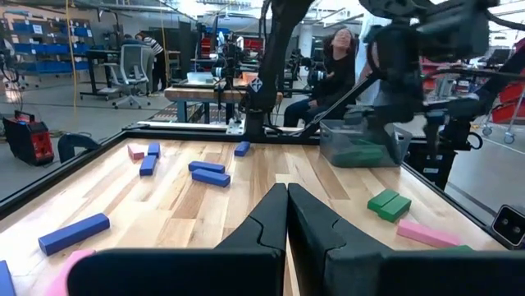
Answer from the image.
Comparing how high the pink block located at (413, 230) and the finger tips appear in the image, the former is lower.
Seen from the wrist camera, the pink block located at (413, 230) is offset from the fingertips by 0.206 m to the right.
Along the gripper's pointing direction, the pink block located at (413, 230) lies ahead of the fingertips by 0.227 m.
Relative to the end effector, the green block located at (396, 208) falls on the right.
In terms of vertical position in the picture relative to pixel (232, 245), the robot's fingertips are further up.
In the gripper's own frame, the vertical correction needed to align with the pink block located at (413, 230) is 0.186 m down.
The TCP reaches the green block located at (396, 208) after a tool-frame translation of 0.208 m to the right, 0.185 m down and 0.284 m forward.
